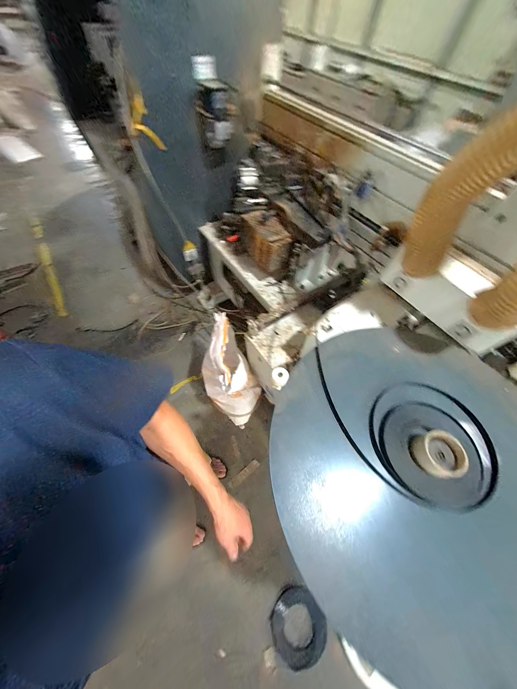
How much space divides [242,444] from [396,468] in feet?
3.481

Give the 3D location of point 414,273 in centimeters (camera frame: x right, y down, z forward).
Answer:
(50.2, -23.0, 73.8)

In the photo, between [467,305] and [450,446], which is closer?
[450,446]

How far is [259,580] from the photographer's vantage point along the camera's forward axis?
3.699 ft

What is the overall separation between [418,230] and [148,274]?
2044mm

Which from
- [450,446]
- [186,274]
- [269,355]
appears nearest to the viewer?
[450,446]

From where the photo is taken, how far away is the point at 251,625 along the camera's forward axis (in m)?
1.059

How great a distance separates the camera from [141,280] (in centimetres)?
209.6

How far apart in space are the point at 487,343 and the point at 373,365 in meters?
0.367

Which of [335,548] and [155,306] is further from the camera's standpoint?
[155,306]

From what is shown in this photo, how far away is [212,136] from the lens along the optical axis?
44.57 inches

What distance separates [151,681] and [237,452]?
38.65 inches

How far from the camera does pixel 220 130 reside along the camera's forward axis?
3.596 feet

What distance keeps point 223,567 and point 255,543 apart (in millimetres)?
182

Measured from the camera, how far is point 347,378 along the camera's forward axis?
665mm

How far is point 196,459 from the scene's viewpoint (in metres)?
0.442

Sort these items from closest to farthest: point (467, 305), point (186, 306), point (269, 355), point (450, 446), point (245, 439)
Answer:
point (450, 446) → point (467, 305) → point (269, 355) → point (245, 439) → point (186, 306)

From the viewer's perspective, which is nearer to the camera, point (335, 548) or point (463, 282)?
point (335, 548)

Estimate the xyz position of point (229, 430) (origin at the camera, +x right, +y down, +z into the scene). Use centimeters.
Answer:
(-18.9, 55.6, 148.6)

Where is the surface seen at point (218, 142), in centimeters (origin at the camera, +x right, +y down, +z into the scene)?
(-20.3, -102.0, 115.9)

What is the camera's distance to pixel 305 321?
45.14 inches

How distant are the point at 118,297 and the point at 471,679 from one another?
255.2cm

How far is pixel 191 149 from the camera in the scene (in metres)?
1.265
